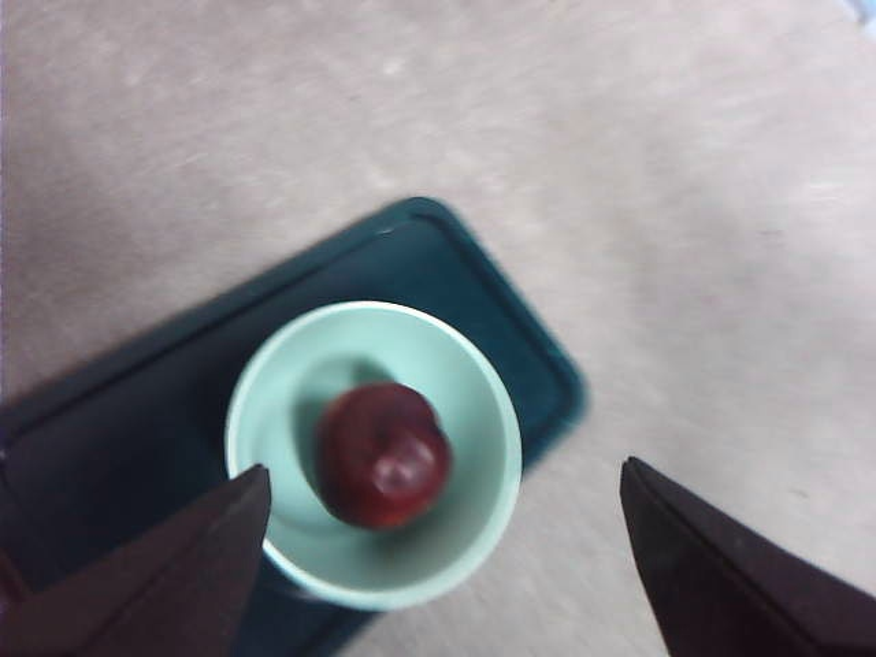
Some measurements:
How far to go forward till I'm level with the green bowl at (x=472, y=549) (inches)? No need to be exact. Approximately 4 inches
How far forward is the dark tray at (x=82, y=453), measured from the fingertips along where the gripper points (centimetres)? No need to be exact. Approximately 12 centimetres
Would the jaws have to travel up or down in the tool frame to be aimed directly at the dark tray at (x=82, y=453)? Down
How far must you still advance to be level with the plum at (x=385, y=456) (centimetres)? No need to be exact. Approximately 12 centimetres
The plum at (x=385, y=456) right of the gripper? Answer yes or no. No
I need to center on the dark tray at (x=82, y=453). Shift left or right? Left
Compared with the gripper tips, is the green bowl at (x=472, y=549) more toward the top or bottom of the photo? Bottom
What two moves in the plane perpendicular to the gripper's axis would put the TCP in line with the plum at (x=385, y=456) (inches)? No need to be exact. Left by 1 inch; down by 3 inches
